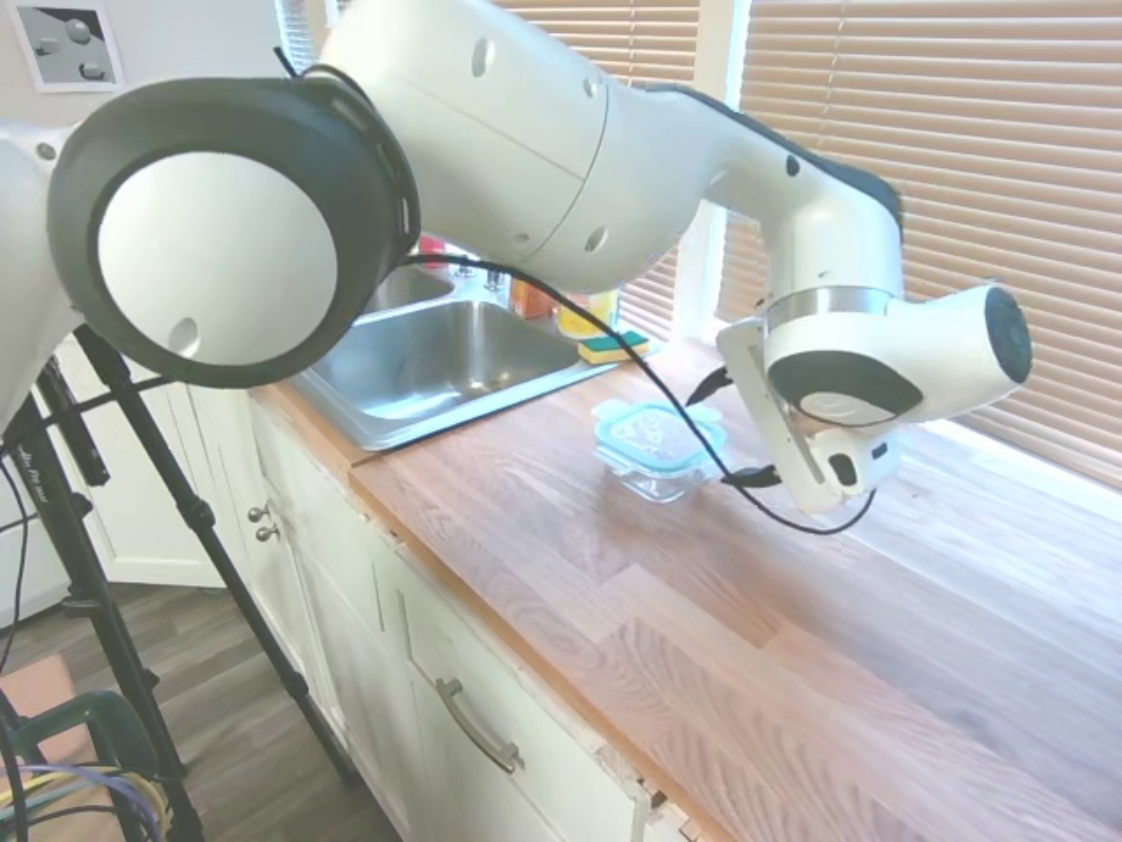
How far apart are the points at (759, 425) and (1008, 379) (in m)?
0.237
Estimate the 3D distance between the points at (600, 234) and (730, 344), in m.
0.379
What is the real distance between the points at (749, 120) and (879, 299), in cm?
14.2
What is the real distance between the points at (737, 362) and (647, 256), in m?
0.356
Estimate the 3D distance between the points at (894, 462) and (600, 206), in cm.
42.1
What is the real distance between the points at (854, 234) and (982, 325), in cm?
9.9
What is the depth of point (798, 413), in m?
0.491
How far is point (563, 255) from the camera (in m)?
0.312
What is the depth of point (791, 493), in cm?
65.9
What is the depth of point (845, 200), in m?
0.469
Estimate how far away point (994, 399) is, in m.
0.472
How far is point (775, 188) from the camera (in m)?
0.450
